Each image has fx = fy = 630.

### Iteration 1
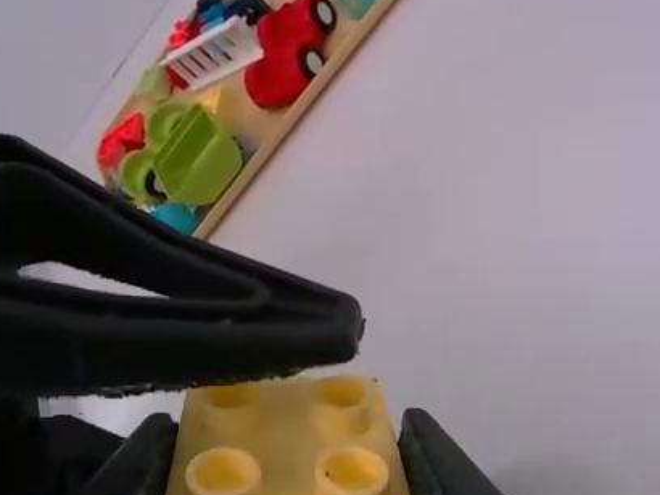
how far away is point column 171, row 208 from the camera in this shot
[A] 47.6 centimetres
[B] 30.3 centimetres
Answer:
A
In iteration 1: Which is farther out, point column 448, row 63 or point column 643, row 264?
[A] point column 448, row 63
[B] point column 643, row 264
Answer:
A
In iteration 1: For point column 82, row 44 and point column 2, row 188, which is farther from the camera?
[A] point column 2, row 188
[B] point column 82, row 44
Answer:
B

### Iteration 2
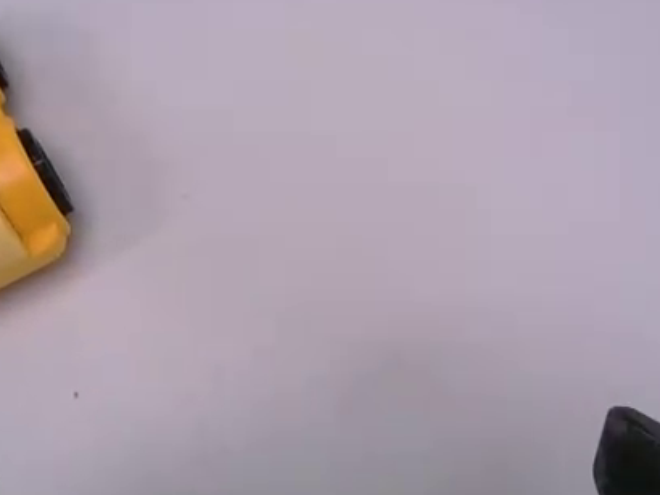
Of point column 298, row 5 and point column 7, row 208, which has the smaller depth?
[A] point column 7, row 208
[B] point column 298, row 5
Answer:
A
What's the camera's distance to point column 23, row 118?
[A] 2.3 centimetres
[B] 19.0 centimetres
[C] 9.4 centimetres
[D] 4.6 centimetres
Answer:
B
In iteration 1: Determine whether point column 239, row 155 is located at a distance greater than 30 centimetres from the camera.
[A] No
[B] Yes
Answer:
B
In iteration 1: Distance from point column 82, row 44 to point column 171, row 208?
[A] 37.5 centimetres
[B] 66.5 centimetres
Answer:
A
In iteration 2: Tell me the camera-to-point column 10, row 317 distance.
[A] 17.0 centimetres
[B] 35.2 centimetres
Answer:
A
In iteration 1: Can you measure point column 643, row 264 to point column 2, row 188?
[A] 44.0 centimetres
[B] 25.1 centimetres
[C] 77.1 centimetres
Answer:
B
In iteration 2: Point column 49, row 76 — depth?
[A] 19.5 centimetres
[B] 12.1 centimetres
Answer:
A
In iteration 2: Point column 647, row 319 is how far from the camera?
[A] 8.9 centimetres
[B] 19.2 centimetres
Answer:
B
